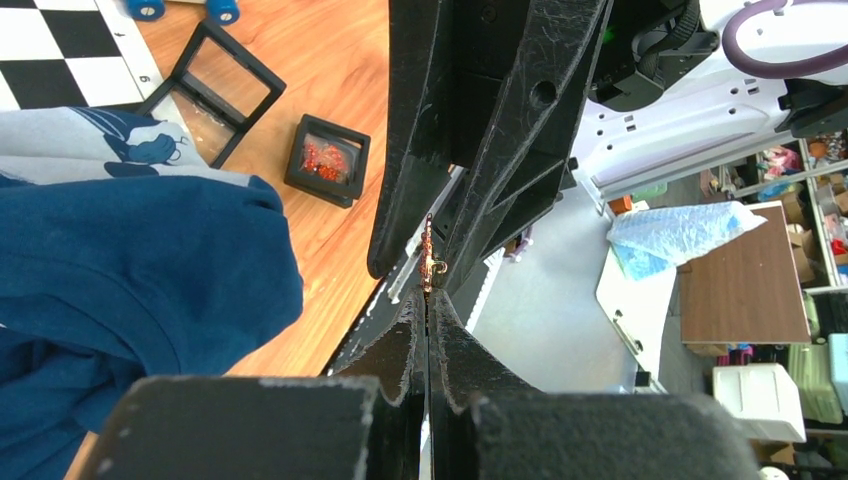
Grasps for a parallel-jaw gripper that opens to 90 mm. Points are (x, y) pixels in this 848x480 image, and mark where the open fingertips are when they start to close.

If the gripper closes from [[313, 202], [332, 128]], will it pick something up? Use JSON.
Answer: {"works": true}

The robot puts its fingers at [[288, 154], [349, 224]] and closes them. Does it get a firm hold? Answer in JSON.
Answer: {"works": false, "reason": "finger_hits_object"}

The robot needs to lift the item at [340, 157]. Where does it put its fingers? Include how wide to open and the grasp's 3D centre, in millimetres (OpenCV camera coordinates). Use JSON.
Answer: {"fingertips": [[295, 194], [299, 113]], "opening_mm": 86, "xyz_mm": [-128, -87, 410]}

